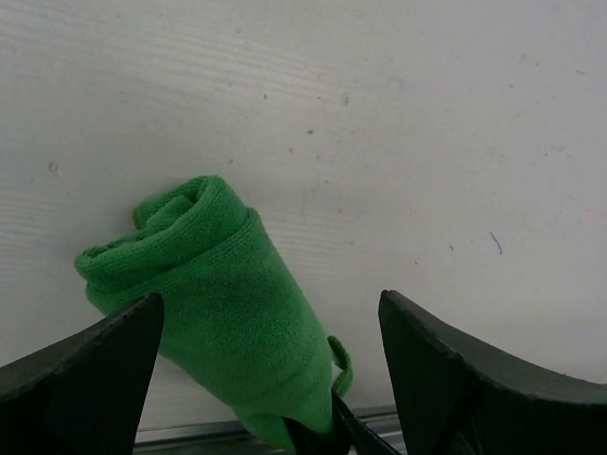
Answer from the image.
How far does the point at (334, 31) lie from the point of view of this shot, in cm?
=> 23.9 cm
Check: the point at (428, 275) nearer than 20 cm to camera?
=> No
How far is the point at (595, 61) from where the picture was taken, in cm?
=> 32.9 cm
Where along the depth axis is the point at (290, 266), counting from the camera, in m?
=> 0.262 m
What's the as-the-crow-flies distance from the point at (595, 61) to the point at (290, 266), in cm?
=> 28.7 cm
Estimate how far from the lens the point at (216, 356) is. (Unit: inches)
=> 7.2 in
